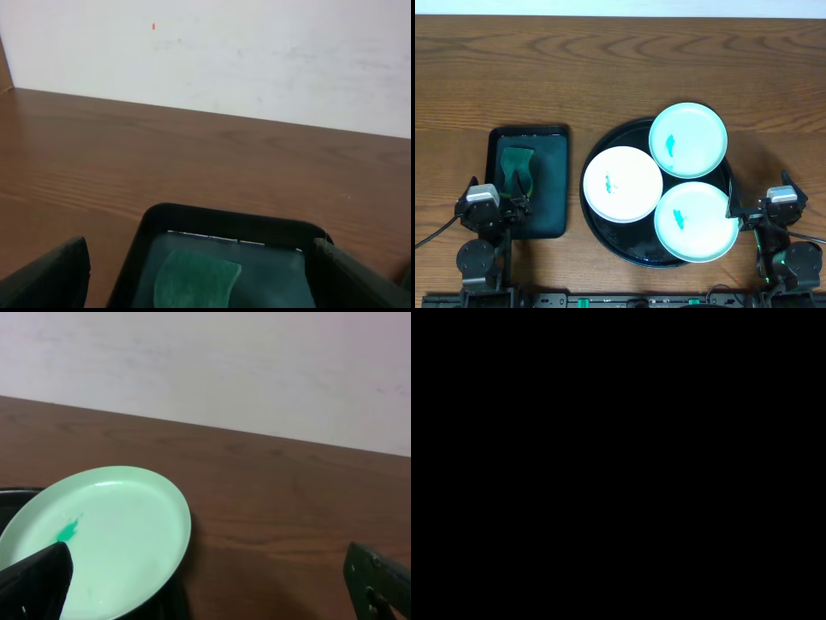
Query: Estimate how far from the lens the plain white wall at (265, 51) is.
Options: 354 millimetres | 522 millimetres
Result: 522 millimetres
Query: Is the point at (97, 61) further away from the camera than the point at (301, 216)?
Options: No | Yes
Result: Yes
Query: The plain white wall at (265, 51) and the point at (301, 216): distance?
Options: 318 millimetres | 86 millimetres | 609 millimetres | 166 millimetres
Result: 318 millimetres
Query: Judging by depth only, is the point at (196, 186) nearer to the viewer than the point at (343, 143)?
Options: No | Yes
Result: Yes
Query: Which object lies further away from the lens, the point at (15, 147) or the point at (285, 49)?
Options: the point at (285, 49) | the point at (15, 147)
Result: the point at (285, 49)
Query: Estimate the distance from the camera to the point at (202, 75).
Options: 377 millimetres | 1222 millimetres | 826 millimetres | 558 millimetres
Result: 558 millimetres
